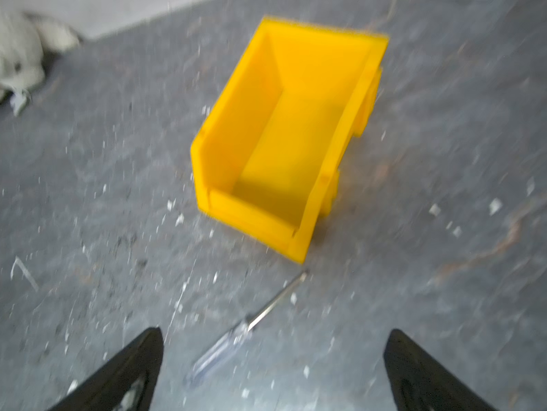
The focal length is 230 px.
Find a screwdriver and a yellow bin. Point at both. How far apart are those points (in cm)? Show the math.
Screwdriver: pixel (225, 347), depth ≈ 22.7 cm
Yellow bin: pixel (296, 101), depth ≈ 28.4 cm
Difference in the image plane ≈ 26.0 cm
Depth difference = 28.4 - 22.7 = 5.7 cm
Total distance = sqrt(difference in the image plane^2 + depth difference^2) = sqrt(26.0^2 + 5.7^2) = 26.6 cm
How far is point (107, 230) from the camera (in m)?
0.304
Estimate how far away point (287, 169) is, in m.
0.268
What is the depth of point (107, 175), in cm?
33.3
